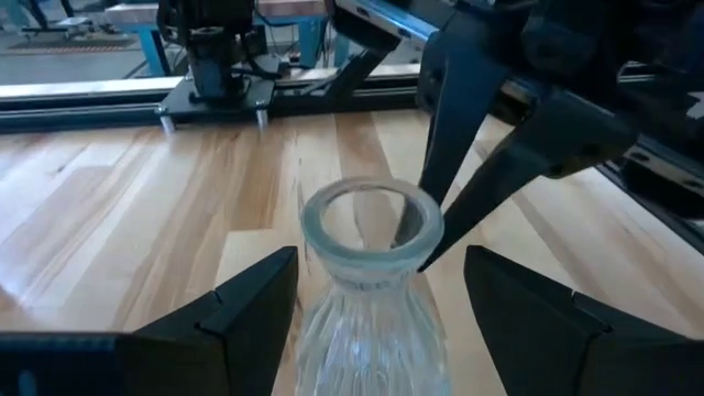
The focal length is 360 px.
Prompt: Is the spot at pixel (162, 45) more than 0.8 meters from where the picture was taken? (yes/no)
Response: yes

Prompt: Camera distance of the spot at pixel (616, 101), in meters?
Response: 0.119 meters

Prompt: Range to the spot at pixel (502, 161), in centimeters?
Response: 12.3 centimeters

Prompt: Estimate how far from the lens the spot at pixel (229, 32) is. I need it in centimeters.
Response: 38.5 centimeters

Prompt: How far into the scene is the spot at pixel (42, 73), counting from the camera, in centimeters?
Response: 334.3 centimeters

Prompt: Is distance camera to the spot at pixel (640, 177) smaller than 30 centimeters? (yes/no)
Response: yes

